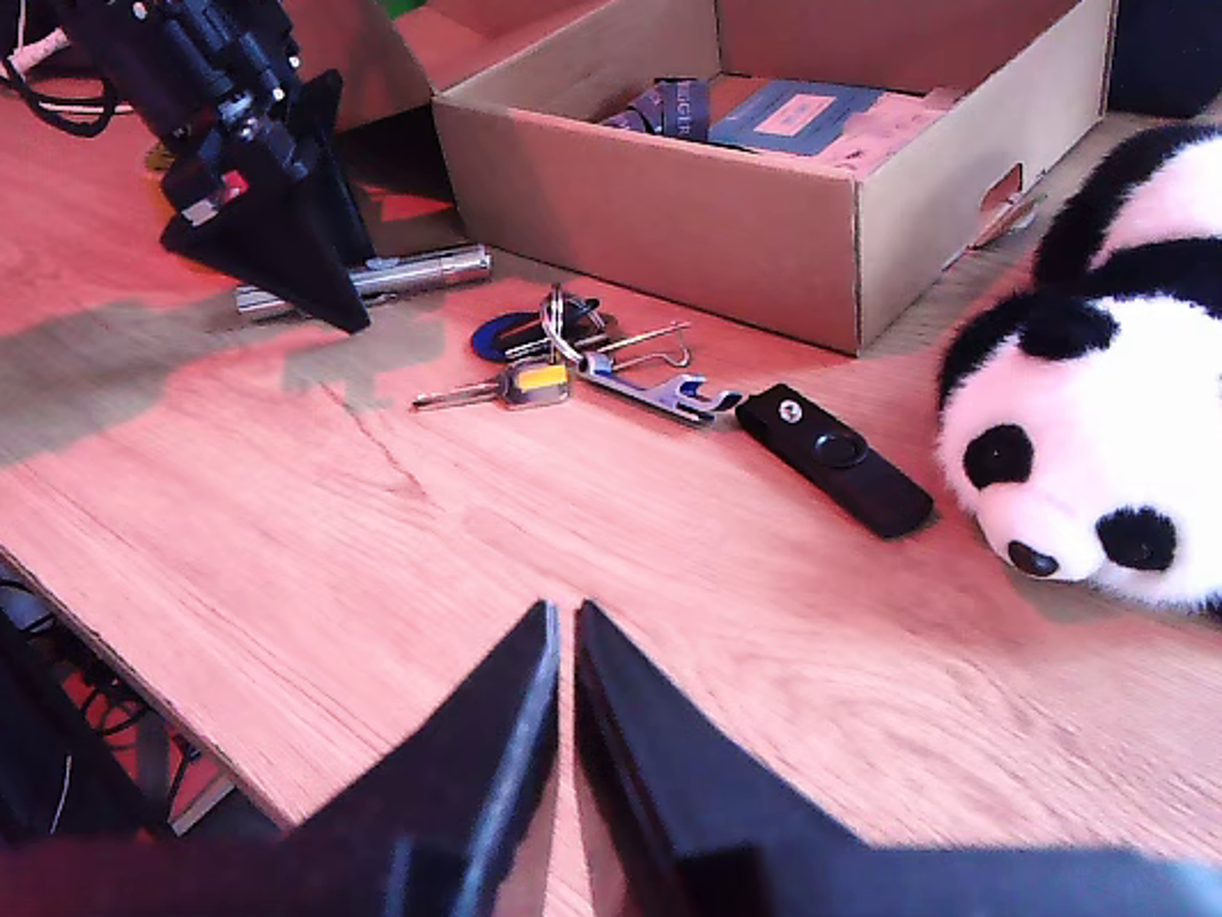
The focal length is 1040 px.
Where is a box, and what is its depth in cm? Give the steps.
Pixel: (545, 178)
Edge pixels: (331, 9), (1043, 171)
Apparent size = √((1043 - 331)² + (171 - 9)²) = 730 px
Actual size ≈ 31.1 cm
Distance from the camera = focal length · actual size / apparent size = 1040 · 31.1 / 730 = 44.3 cm
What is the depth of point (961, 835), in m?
0.228
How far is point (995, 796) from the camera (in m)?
0.233
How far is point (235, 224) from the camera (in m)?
0.382
